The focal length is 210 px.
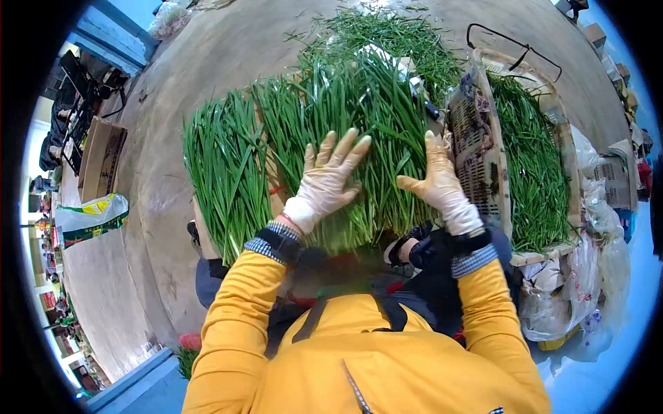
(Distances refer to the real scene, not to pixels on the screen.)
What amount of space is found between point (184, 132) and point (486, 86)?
85.8 centimetres

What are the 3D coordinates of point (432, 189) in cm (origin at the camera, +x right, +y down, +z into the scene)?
(14.5, -3.0, 33.2)

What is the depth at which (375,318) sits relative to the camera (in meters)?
0.316

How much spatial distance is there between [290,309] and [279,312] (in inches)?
1.29

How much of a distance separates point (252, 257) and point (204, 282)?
328 mm

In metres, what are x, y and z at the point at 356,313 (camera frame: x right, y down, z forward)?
(0.020, 0.183, 0.333)

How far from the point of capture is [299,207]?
33.3 centimetres

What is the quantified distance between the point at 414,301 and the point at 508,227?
31.2cm

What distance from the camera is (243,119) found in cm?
43.1

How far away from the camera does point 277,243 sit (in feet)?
0.995

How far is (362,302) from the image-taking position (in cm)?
36.1

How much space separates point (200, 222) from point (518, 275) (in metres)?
1.327

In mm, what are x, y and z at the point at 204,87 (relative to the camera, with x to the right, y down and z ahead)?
(-809, -691, 880)

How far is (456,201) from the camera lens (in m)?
0.310

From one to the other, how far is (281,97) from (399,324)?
1.649ft

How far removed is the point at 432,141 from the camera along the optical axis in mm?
375

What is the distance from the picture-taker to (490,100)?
429mm

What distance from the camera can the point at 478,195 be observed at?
576mm
